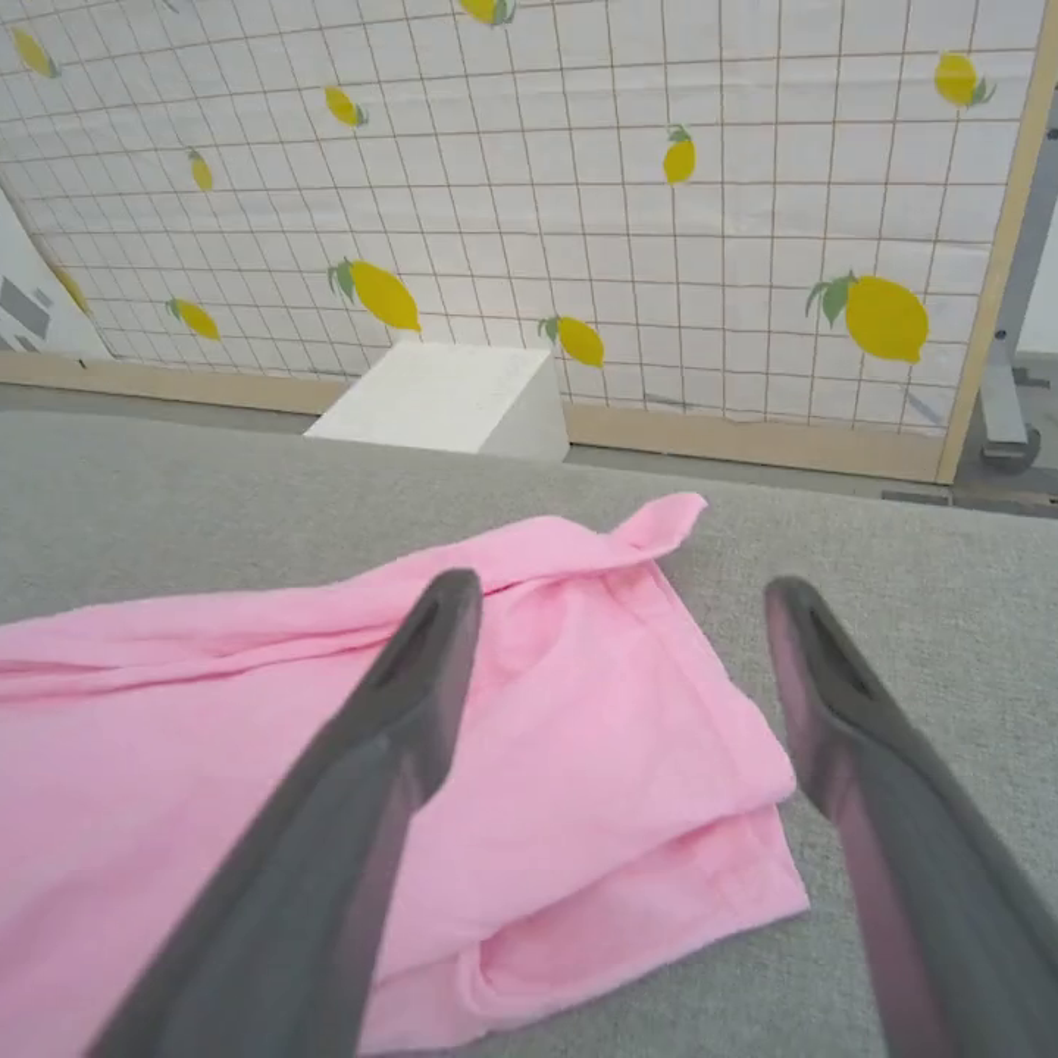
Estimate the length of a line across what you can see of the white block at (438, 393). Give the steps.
True span ≈ 25.7 cm
Opposite edges: (351, 387), (562, 403)
Span in pixels = sqrt((562 - 351)^2 + (403 - 387)^2) = 212 px
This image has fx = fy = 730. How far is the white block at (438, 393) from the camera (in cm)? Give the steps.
Depth = focal length * true span / span in pixels = 730 * 25.7 / 212 = 88.5 cm
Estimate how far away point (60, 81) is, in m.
0.848
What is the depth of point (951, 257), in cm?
66.8
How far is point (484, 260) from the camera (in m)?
0.836
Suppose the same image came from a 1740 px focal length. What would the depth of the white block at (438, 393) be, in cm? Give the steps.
Depth = focal length * true span / span in pixels = 1740 * 25.7 / 212 = 210.9 cm
